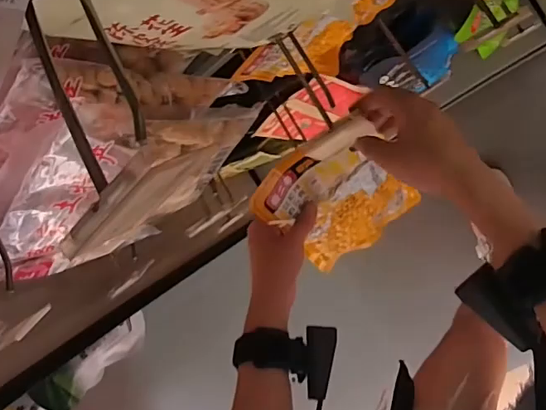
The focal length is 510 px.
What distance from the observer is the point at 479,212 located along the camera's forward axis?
1.009 ft

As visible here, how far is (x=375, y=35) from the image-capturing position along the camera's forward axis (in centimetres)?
71.3

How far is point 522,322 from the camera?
0.31m

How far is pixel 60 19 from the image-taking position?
27.9 centimetres

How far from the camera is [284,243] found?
489 millimetres

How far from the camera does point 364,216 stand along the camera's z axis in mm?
580

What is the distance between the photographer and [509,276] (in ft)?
0.99

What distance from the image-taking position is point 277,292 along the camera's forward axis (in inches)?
18.98

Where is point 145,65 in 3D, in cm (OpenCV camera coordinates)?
(-11.5, -11.8, 42.3)

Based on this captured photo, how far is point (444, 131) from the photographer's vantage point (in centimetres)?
34.0
